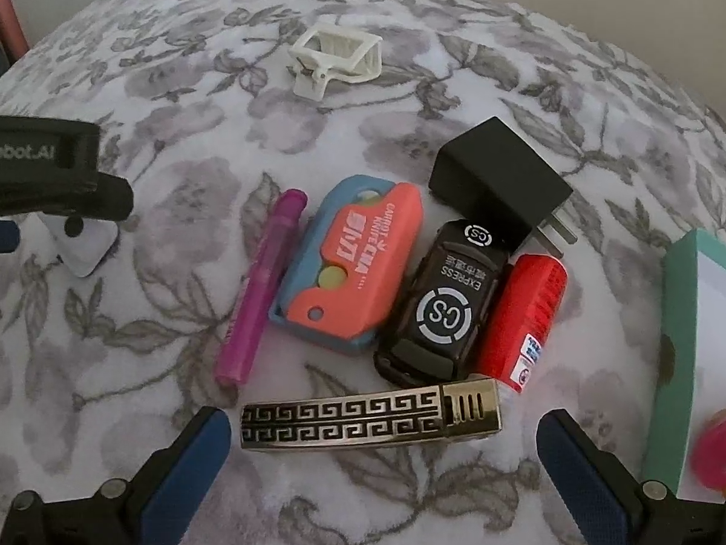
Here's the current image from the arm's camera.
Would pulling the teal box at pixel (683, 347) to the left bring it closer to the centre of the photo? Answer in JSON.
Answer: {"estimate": "yes"}
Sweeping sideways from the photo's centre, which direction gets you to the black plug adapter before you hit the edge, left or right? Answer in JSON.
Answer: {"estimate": "right"}
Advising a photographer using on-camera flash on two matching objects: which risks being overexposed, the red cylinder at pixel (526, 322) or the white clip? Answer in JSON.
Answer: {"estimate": "the red cylinder"}
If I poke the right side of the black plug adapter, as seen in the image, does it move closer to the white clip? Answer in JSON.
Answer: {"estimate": "yes"}
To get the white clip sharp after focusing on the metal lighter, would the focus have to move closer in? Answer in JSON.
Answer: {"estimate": "no"}
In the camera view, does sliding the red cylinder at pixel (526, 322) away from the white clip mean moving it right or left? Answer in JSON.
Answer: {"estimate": "right"}
